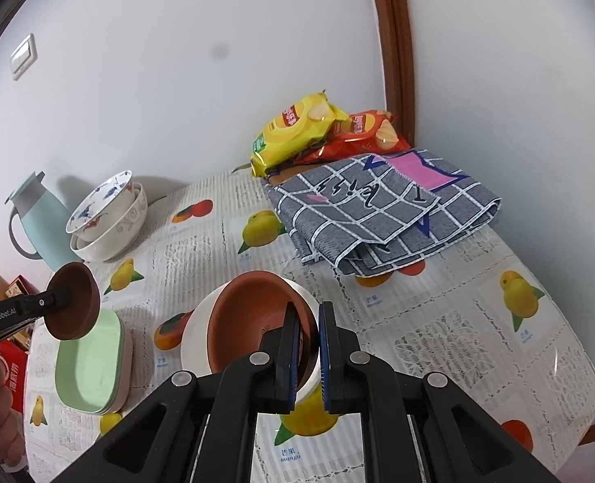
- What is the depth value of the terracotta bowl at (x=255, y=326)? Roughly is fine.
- 13 centimetres
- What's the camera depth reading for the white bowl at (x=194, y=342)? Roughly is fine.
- 19 centimetres
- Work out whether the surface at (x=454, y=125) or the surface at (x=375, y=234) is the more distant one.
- the surface at (x=454, y=125)
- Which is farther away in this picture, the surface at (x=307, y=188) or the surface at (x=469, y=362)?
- the surface at (x=307, y=188)
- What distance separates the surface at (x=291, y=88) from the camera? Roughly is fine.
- 46 centimetres
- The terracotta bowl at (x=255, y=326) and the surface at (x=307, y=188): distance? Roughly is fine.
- 24 centimetres
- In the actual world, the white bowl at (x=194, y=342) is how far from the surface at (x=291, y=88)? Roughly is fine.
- 49 centimetres
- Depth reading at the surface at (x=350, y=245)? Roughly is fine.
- 22 centimetres
